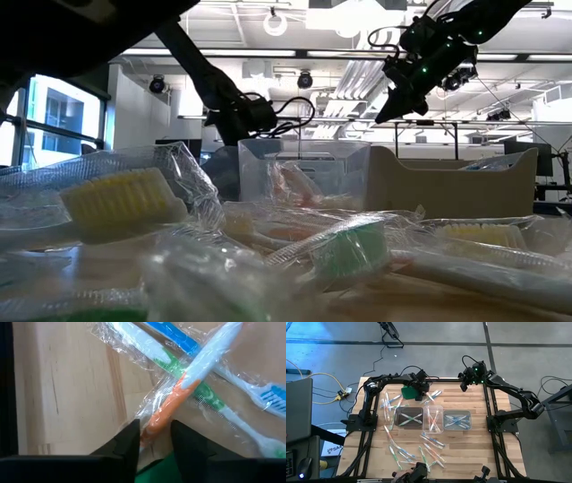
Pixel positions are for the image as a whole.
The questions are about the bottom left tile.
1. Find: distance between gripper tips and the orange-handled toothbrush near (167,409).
0.9in
